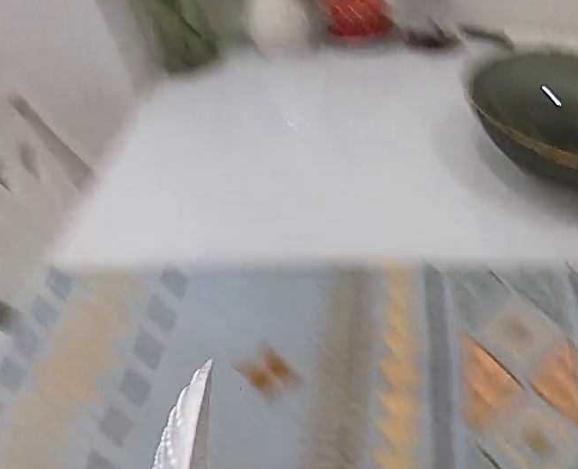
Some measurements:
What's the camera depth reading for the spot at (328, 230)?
Seen from the camera, the spot at (328, 230) lies at a depth of 516 mm.

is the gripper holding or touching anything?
nothing that i can see

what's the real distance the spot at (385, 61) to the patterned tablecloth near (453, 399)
The actual distance between the spot at (385, 61) and the patterned tablecloth near (453, 399) is close to 579 mm.

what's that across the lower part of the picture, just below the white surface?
it looks like a cloth or rug with a colorful geometric pattern.

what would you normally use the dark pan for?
it's used for cooking food, like frying or stir-frying.

